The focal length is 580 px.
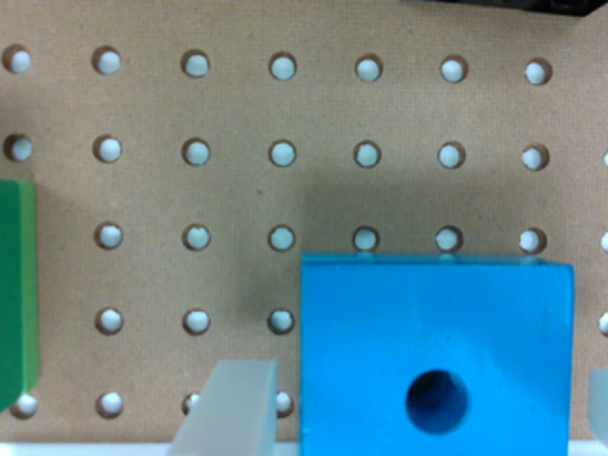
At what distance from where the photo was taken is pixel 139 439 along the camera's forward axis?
17.6 cm

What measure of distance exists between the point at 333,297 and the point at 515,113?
82 mm

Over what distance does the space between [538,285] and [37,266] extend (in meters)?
0.14

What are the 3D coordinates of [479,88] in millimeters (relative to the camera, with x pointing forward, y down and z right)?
(175, -41, 52)

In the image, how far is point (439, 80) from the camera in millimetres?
174

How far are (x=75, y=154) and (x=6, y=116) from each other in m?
0.02

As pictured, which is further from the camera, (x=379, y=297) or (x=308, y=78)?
(x=308, y=78)

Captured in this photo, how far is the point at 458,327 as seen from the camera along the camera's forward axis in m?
0.15

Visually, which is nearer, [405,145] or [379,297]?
[379,297]

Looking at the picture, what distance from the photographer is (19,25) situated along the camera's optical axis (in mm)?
168

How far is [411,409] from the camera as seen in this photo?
159mm

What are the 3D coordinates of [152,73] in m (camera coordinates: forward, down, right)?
(0.170, -0.045, -0.044)

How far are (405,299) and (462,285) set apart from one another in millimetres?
15

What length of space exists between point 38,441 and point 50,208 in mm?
70

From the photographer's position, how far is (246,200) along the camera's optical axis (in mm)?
173

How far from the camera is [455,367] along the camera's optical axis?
148 millimetres

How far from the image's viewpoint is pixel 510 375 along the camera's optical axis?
149mm

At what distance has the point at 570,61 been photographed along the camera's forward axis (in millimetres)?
176

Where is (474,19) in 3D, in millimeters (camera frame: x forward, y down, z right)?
(173, -61, 50)

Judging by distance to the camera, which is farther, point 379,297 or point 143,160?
point 143,160

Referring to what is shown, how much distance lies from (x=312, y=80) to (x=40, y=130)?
0.262 feet
